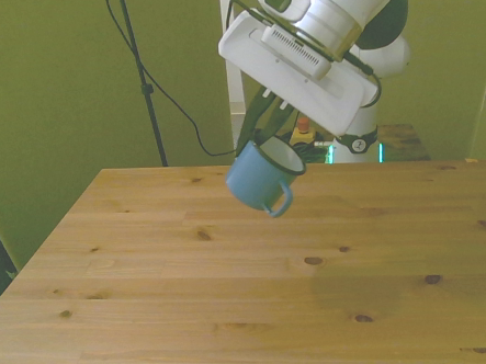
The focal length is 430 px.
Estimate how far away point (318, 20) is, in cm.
51.2
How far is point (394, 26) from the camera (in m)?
0.619
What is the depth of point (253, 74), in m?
0.558
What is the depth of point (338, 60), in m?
0.548
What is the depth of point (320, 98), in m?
0.549
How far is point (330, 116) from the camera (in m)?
0.551
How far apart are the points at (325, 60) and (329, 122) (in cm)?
7.6
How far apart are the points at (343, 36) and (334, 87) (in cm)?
6.1
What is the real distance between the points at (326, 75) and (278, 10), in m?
0.097
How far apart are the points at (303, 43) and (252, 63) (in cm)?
7.0
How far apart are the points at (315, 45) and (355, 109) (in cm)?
9.2
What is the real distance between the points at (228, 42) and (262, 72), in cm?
5.9
